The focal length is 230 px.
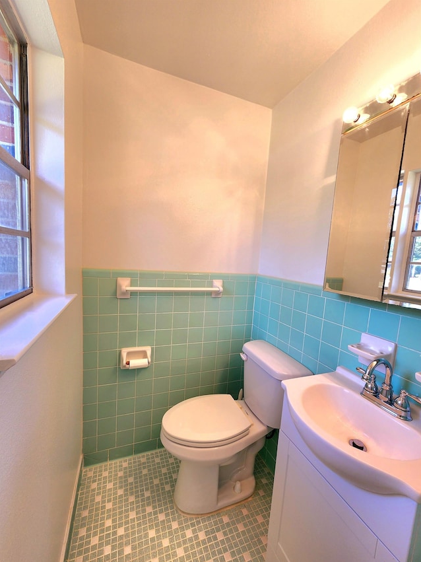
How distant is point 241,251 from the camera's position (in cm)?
172

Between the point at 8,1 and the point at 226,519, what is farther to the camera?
the point at 226,519

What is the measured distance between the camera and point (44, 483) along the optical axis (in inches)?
29.1

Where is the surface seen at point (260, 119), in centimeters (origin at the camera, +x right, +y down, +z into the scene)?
(36, -116, 164)

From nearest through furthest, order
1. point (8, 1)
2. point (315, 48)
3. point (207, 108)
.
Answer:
point (8, 1) → point (315, 48) → point (207, 108)

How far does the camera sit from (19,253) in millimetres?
859

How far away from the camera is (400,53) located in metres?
0.93

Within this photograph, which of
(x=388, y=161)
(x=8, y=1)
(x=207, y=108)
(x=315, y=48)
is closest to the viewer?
(x=8, y=1)

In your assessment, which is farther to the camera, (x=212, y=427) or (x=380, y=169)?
(x=212, y=427)

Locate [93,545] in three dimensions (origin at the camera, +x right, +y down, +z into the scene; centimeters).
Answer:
(-56, 127, 109)

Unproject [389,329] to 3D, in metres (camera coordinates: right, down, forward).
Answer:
(0.73, 0.20, 0.93)

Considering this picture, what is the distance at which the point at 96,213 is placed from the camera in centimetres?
134

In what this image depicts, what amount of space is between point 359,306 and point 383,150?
0.69 meters

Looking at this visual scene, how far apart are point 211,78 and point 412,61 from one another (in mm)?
1016

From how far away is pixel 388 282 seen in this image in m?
0.94

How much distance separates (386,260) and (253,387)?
40.1 inches

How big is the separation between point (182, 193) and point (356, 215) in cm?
102

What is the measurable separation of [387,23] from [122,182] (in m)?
1.44

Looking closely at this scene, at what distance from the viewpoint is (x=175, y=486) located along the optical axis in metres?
1.40

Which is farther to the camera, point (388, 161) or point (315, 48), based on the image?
point (315, 48)

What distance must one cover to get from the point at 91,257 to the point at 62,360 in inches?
25.4

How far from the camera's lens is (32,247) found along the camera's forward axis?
94cm

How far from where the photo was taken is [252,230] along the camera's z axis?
173 centimetres
